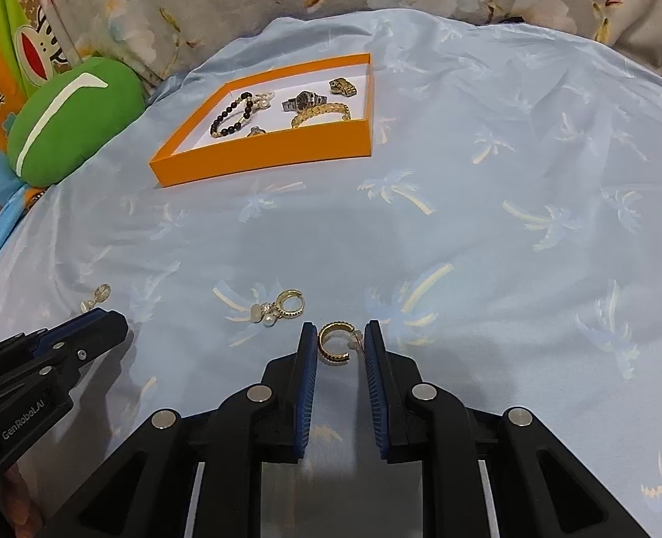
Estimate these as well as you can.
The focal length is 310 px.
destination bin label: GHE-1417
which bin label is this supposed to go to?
GHE-1417

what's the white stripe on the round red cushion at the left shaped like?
the round cushion is actually green, and its white stripe is a slightly curved line.

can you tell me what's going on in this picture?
black gripper jaws are closed around a gold hoop-shaped piece of jewelry on a light blue patterned cloth, with more jewelry nearby and some in a shallow box behind.

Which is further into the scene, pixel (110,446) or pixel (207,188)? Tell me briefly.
Pixel (207,188) is further.

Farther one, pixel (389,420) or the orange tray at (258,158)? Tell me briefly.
That's the orange tray at (258,158).

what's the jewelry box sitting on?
a light blue patterned cloth

